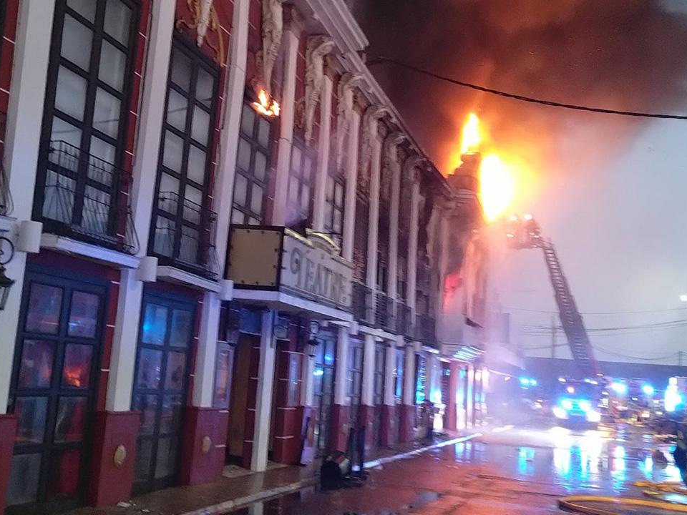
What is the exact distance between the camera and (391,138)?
988 inches

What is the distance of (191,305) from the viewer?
13.2 meters

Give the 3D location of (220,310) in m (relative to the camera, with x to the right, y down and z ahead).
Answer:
(-2.41, 1.03, 14.23)

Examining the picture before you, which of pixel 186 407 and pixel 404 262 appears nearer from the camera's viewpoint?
pixel 186 407

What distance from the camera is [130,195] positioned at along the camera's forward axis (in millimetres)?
11261

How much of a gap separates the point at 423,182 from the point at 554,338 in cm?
4932

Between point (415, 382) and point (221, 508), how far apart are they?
56.3 ft

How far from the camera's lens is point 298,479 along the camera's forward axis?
14956 millimetres

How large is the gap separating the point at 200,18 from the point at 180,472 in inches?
322

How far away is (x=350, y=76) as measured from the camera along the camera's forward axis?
68.0 feet

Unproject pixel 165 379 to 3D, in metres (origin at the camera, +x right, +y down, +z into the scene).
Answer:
(-3.08, 2.11, 12.50)

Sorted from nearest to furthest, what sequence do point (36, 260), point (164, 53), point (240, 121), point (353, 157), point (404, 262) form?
point (36, 260)
point (164, 53)
point (240, 121)
point (353, 157)
point (404, 262)

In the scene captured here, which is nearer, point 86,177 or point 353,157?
point 86,177

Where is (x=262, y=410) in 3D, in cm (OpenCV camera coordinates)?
(-173, 329, 1561)

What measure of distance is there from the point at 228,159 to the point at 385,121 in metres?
11.1

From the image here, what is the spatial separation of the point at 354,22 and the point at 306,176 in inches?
184

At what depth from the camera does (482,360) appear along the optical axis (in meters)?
41.0

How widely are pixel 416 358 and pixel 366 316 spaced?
6868 millimetres

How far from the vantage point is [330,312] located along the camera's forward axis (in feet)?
54.7

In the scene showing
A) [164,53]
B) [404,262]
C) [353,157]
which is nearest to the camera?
[164,53]

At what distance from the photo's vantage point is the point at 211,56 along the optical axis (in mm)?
13806

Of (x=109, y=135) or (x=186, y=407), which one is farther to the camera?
(x=186, y=407)

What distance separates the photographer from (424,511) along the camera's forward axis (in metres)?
12.0
